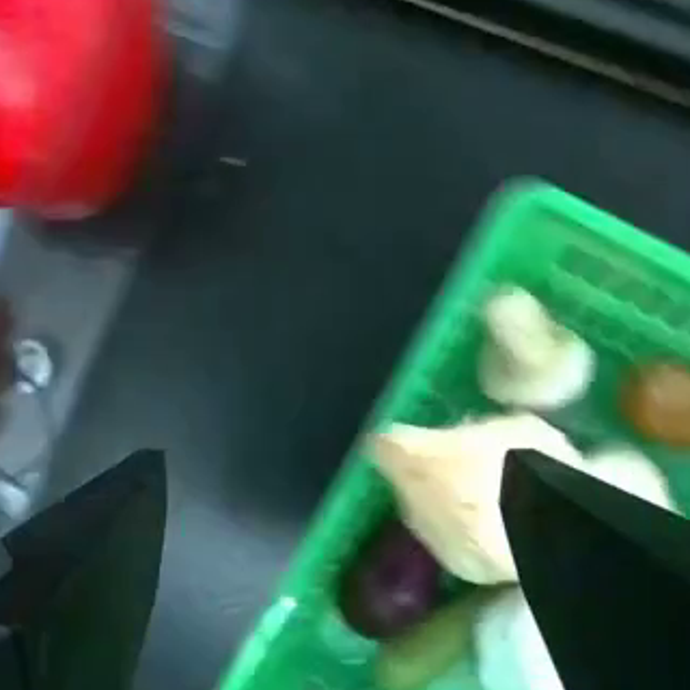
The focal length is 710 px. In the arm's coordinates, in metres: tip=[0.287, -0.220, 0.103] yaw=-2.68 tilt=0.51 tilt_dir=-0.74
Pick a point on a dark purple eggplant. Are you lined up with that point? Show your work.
Dark purple eggplant: pixel (395, 572)
Going straight down, the gripper lands at: (377, 480)
Error right in the picture ~ 0.002 m
Error up in the picture ~ -0.025 m
Picture right, in the arm's axes = (cos(yaw), sin(yaw)) = (cos(-2.68), sin(-2.68)) = (-0.895, -0.445)
Picture up, in the arm's axes = (-sin(yaw), cos(yaw)) = (0.445, -0.895)
Move = error right * picture right + error up * picture up = 0.002 * (-0.895, -0.445) + (-0.025) * (0.445, -0.895) = (-0.013, 0.021) m
Goal = tip + move = (0.287, -0.220) + (-0.013, 0.021) = (0.274, -0.199) m
Length of the move = sqrt((-0.013)**2 + 0.021**2) = 0.025 m
Lined up (within 0.02 m)? 0.025 >= 0.02, so no
